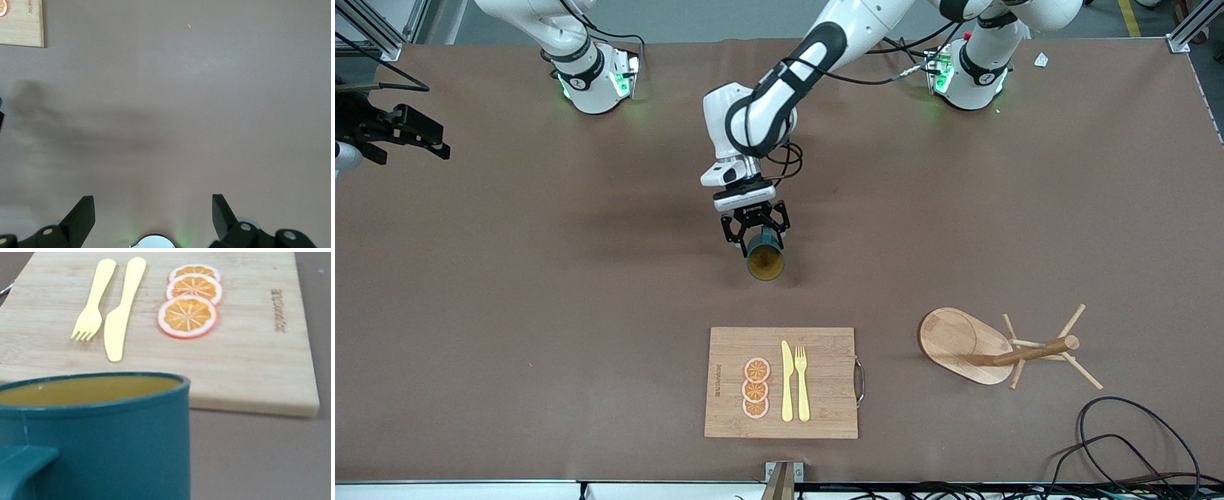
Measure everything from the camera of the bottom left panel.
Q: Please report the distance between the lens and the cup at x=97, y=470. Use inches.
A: roughly 3.9in
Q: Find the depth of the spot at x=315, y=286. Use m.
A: roughly 0.434m
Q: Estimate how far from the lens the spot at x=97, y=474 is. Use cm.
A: roughly 10.0cm
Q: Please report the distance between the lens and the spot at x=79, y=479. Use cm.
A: roughly 9.9cm
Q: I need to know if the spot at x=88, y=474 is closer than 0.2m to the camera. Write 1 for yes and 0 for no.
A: 1
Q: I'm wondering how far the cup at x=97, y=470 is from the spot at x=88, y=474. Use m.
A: roughly 0.003m
